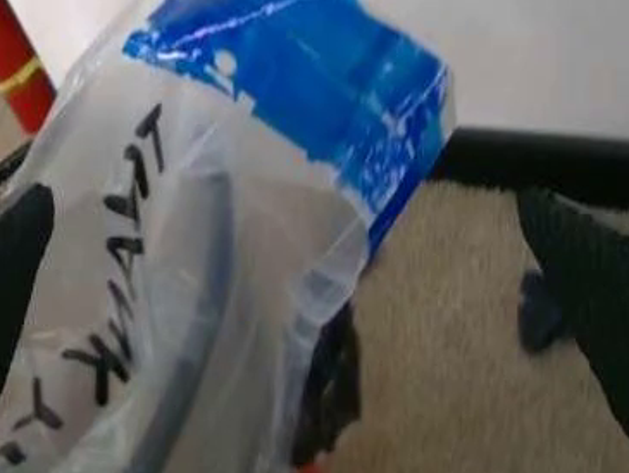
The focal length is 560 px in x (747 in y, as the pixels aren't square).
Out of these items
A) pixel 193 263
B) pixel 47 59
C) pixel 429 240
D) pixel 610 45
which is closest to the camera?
pixel 193 263

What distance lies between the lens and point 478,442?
1.395 ft

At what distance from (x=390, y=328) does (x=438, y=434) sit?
8.4 centimetres

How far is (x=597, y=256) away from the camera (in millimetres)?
106

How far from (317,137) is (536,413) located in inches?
12.00

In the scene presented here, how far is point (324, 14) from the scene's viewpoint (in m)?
0.184

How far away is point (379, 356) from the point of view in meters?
0.488

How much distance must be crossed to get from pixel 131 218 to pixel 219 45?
0.167 ft

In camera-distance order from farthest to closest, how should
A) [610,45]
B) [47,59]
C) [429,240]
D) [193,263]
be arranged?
1. [47,59]
2. [429,240]
3. [610,45]
4. [193,263]

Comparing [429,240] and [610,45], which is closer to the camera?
[610,45]

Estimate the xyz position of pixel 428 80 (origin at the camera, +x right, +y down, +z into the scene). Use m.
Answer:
(0.038, -0.040, 0.199)

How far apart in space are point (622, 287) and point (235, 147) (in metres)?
0.115

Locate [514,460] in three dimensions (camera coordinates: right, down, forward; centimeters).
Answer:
(13.1, 11.2, 41.2)

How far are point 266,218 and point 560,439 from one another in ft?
0.992

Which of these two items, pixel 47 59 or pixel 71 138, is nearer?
pixel 71 138

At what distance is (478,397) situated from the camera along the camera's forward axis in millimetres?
443

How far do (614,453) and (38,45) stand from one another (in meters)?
0.850

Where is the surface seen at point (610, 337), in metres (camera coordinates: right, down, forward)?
(0.049, 0.012, 0.105)

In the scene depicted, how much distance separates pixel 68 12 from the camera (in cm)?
74.6

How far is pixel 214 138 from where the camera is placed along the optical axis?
18.2 centimetres

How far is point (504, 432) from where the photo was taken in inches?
16.70

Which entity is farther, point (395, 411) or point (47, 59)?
point (47, 59)

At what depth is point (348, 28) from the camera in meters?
0.187
